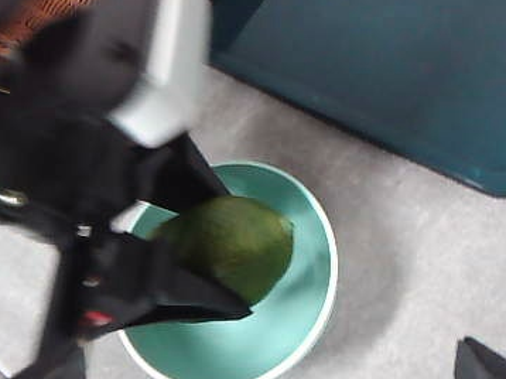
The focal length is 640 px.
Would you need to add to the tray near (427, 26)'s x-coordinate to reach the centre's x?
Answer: no
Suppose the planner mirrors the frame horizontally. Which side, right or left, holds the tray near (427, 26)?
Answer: left
